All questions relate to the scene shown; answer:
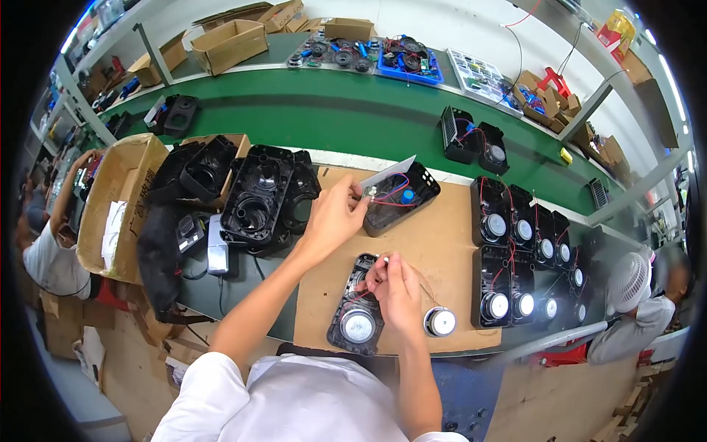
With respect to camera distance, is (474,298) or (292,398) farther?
(474,298)

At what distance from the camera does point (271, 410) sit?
19.6 centimetres

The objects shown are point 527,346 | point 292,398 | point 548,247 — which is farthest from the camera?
point 548,247

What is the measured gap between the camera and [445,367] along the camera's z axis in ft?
2.835

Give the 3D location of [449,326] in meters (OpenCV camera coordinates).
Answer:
(0.169, 0.198, 0.373)

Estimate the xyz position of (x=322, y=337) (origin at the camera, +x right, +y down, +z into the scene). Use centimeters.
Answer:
(-7.3, 21.7, 38.4)

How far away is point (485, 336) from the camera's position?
0.399 m

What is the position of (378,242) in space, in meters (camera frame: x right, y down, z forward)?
(0.036, 0.041, 0.457)

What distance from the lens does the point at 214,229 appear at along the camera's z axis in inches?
15.40

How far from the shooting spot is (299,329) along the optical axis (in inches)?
15.20

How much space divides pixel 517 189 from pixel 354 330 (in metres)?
0.553

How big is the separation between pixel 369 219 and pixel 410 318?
237 millimetres

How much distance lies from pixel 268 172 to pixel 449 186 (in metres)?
0.419

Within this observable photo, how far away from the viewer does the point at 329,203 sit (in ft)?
1.029

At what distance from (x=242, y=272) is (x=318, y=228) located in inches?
10.07

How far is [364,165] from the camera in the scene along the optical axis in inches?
21.09

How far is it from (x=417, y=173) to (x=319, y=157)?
0.771 ft

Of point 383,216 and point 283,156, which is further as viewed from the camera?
point 383,216

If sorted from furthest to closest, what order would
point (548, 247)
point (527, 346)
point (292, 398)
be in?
point (548, 247), point (527, 346), point (292, 398)

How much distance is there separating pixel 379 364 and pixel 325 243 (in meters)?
0.374

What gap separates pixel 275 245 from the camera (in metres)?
0.421

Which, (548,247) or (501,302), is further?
(548,247)

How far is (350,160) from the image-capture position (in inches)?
21.16
